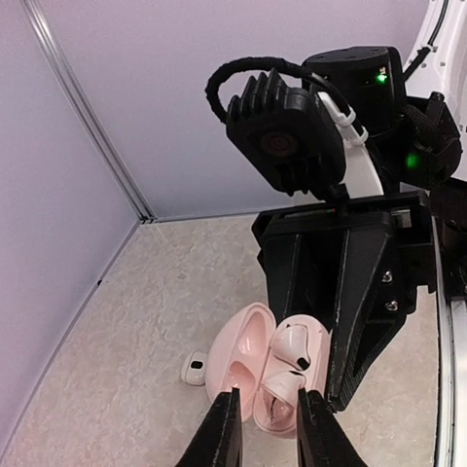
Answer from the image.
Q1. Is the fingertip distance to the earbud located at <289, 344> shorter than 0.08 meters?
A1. Yes.

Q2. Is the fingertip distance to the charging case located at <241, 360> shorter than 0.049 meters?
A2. Yes.

